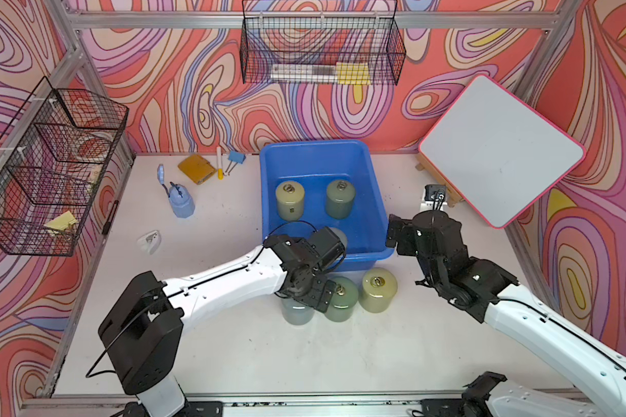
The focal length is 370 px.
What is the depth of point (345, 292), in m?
0.83
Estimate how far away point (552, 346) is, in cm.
46.6
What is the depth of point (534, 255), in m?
1.04
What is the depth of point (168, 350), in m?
0.44
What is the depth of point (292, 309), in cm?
83.4
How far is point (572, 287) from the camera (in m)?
0.90
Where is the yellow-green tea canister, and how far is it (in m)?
(379, 284), 0.836 m
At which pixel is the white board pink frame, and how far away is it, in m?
(499, 155), 1.143 m
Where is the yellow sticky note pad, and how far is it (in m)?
(198, 169), 1.173 m
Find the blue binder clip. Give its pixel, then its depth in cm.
(235, 157), 120.7 cm
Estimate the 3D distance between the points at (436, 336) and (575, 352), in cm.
43.0
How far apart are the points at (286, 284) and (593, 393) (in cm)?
39.9
